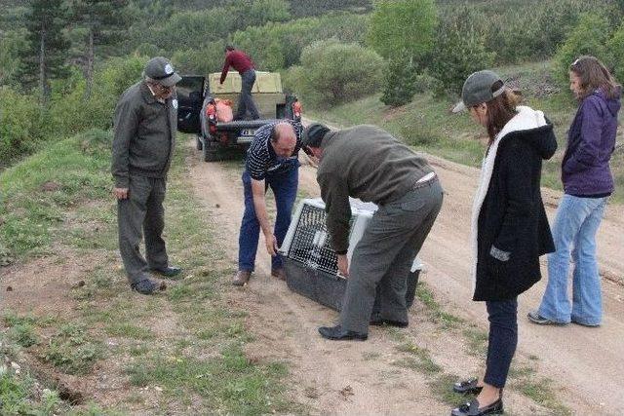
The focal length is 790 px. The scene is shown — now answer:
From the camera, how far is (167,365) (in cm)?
507

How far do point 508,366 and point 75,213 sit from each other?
7.28 meters

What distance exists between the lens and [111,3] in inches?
1832

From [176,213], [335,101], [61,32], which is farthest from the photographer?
[61,32]

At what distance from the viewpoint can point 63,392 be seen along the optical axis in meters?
4.62

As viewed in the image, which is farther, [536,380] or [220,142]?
[220,142]

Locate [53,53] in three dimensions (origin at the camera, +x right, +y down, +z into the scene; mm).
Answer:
(-16685, -9992, 50625)

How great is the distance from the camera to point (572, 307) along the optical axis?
6086mm

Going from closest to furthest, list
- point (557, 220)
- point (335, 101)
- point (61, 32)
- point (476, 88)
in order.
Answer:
point (476, 88), point (557, 220), point (335, 101), point (61, 32)

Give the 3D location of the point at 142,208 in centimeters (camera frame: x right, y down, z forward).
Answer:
(-149, 1, 694)

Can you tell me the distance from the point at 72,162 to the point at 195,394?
36.4ft

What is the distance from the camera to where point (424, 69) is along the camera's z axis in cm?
3834

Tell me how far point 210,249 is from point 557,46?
81.8 ft

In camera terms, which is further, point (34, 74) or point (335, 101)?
point (34, 74)

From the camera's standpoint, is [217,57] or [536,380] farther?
[217,57]

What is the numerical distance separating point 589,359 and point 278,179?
9.83 feet

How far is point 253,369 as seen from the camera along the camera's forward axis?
5055 mm

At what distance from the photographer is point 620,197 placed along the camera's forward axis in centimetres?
1261

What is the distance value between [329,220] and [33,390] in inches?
87.4

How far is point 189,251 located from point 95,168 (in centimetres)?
655

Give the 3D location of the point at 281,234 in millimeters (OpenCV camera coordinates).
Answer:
(-282, 242, 7219)

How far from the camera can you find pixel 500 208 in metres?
4.24

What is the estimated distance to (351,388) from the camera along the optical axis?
4.82m
